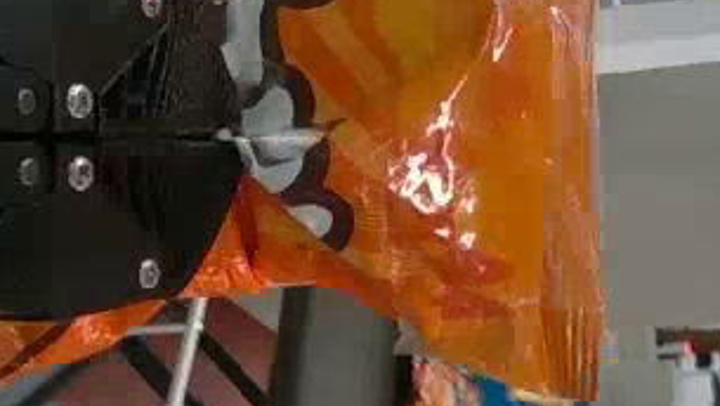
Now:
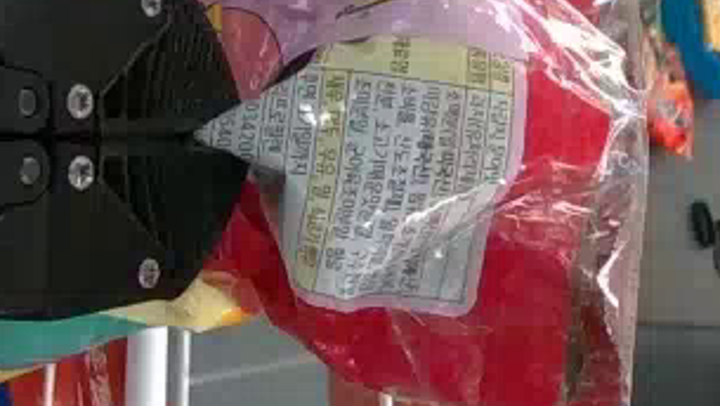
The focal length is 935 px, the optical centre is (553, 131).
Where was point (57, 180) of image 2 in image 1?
on the gripper
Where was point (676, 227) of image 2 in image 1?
out of view
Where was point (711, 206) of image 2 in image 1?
out of view
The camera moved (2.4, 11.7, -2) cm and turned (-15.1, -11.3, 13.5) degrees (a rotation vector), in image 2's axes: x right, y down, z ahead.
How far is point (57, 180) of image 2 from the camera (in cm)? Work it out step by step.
Match in image 1: it moves with the camera, so can't triangulate
Depth ≈ 12.6 cm
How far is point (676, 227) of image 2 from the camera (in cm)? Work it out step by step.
Match in image 1: out of view, so can't triangulate
Depth ≈ 125.1 cm
